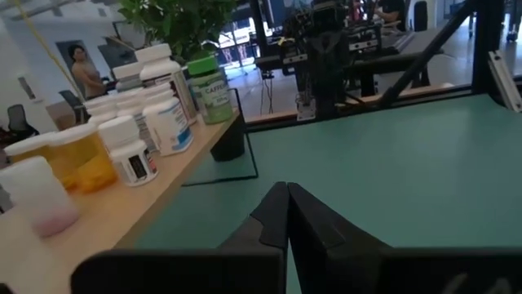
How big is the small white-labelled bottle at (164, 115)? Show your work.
Physical size ~ 7.1 cm
Edge pixels: (156, 94), (178, 151)
Apparent size = sqrt((178 - 156)**2 + (151 - 94)**2) = 61 px
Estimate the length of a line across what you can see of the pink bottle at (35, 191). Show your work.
Physical size ~ 6.4 cm
Edge pixels: (17, 162), (60, 231)
Apparent size = sqrt((60 - 17)**2 + (231 - 162)**2) = 81 px
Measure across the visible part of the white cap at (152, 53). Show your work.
Physical size ~ 5.0 cm
Edge pixels: (136, 57), (170, 49)
Apparent size = sqrt((170 - 136)**2 + (57 - 49)**2) = 35 px
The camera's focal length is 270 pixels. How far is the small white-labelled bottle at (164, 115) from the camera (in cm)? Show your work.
Depth = focal length * physical size / apparent size = 270 * 7.1 / 61 = 31.4 cm
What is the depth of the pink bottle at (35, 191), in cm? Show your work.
Depth = focal length * physical size / apparent size = 270 * 6.4 / 81 = 21.3 cm
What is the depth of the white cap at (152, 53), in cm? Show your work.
Depth = focal length * physical size / apparent size = 270 * 5.0 / 35 = 38.6 cm
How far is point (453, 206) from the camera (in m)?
0.336
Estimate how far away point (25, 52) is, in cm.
421.0
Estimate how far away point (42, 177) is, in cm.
20.8
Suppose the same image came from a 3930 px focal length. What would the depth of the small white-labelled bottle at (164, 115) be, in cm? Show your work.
Depth = focal length * physical size / apparent size = 3930 * 7.1 / 61 = 457.4 cm
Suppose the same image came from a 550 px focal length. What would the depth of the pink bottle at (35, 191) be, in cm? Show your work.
Depth = focal length * physical size / apparent size = 550 * 6.4 / 81 = 43.5 cm
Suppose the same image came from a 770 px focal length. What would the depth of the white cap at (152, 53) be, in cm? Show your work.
Depth = focal length * physical size / apparent size = 770 * 5.0 / 35 = 110.0 cm
